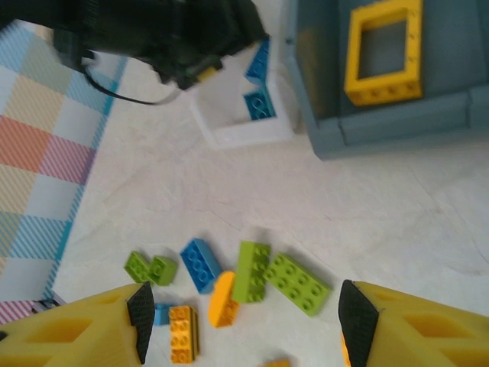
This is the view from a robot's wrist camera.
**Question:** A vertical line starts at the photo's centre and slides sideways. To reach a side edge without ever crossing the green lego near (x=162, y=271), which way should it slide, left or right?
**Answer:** right

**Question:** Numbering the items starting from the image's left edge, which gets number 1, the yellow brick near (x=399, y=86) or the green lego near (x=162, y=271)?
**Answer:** the green lego

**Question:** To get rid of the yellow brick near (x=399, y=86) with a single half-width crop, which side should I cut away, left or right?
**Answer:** right

